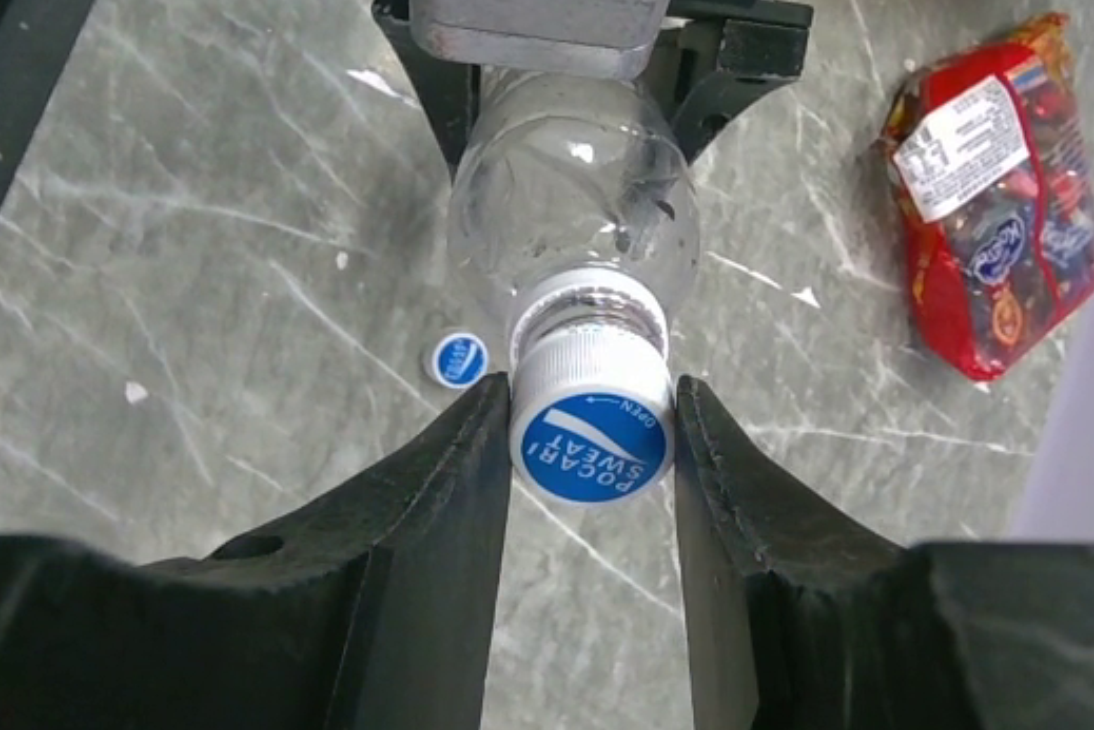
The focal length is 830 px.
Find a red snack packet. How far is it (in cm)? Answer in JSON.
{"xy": [987, 157], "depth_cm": 52.5}
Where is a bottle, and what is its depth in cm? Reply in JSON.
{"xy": [574, 214], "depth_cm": 17.1}
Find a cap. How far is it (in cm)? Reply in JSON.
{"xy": [593, 399], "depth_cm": 13.0}
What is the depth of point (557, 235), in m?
0.170
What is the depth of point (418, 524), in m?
0.082
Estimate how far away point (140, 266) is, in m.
0.361
